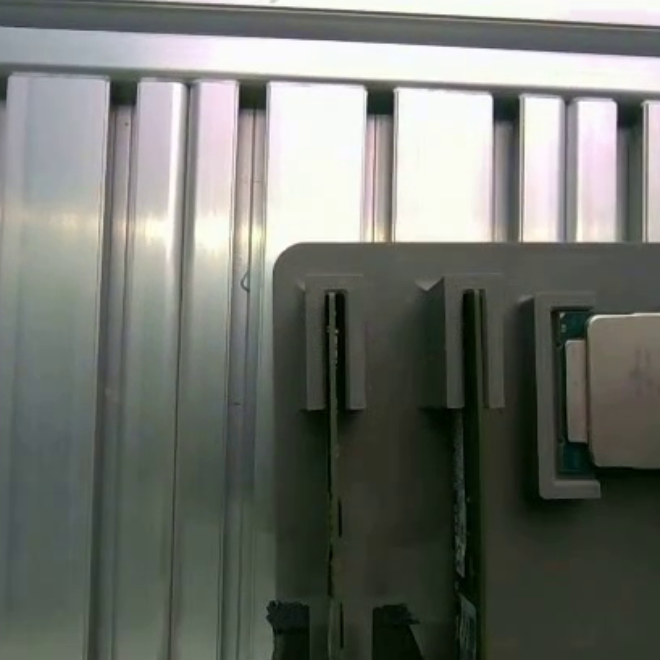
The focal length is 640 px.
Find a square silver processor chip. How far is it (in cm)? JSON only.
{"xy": [654, 363], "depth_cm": 17.5}
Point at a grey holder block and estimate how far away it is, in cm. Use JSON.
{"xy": [554, 484], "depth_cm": 17.6}
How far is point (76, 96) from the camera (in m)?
0.194
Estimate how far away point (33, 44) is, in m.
0.194
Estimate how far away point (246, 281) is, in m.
0.195
